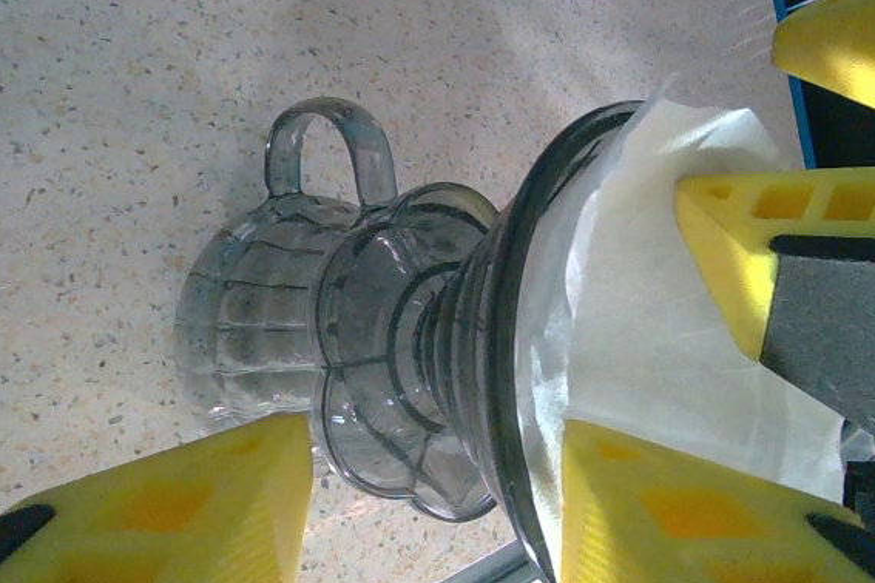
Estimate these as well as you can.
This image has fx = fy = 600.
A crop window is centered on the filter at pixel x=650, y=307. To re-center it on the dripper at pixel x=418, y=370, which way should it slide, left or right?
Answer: left
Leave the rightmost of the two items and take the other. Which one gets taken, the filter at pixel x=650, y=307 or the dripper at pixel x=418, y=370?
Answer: the dripper
